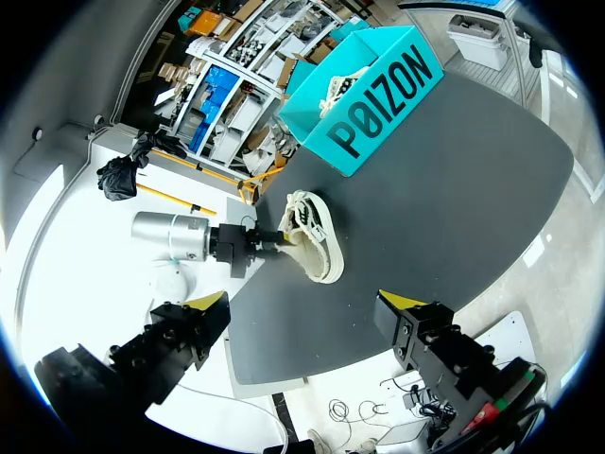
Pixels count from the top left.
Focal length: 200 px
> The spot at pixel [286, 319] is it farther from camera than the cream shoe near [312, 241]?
Yes
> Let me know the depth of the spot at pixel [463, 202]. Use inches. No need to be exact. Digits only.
10
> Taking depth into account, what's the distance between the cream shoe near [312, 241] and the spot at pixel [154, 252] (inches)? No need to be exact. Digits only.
13
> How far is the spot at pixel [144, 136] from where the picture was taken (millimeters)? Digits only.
1442
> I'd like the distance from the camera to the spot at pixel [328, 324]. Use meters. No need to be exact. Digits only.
0.39
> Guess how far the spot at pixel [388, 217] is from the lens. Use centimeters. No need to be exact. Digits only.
36
